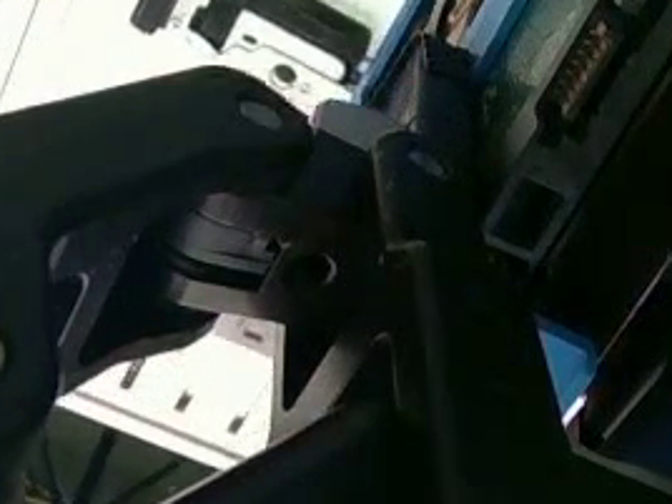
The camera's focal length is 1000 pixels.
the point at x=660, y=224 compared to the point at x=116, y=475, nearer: The point at x=660, y=224
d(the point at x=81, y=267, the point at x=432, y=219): 35 mm
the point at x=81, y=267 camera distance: 96 mm
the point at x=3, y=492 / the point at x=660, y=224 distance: 81 mm
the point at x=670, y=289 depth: 124 mm
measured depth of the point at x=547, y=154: 118 mm
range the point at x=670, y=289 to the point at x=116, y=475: 1769 mm
